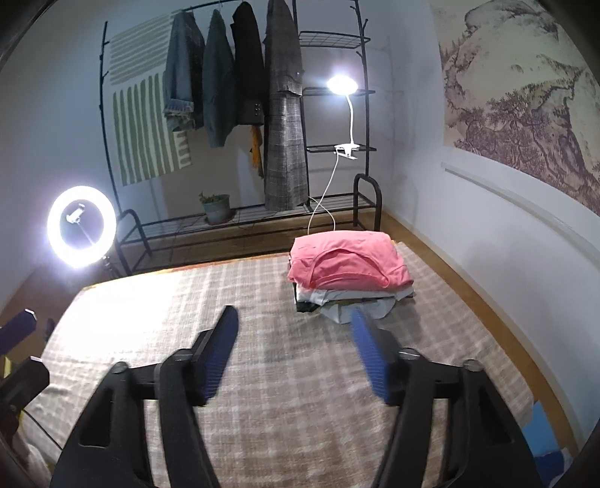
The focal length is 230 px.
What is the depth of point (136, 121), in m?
0.790
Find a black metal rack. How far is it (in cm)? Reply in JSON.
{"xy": [180, 226], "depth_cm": 118.9}
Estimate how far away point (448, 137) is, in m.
0.848
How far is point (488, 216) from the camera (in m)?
0.721
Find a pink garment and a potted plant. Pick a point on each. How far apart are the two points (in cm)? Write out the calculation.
Pink garment: at (340, 259), depth ≈ 46.4 cm
Potted plant: at (217, 209), depth ≈ 109.5 cm
Offset in the image plane ≈ 53.1 cm
Depth offset = 109.5 − 46.4 = 63.1 cm
Total distance = √(offset in the image plane² + depth offset²) = √(53.1² + 63.1²) = 82.5 cm
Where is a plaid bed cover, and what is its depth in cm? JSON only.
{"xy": [294, 414], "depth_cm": 27.3}
